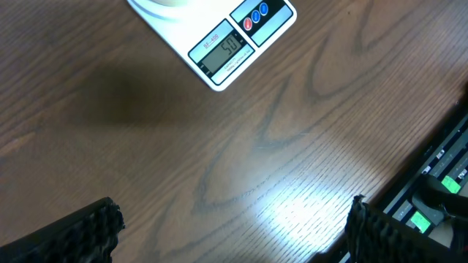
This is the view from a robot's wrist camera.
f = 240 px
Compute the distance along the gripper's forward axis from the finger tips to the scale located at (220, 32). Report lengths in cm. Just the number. 25.0
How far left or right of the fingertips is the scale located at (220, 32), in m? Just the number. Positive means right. -0.019
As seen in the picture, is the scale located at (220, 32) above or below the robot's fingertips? above
